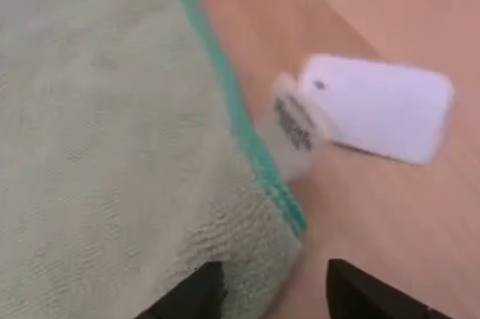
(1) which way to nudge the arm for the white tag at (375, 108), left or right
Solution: I'm going with right.
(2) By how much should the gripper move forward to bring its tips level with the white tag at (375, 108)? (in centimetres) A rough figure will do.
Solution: About 4 centimetres.
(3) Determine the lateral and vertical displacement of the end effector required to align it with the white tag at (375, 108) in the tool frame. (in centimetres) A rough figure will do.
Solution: You'd move 4 centimetres to the right and 4 centimetres up.
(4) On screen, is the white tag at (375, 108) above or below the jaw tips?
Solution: In the camera image, the white tag at (375, 108) is above the jaw tips.
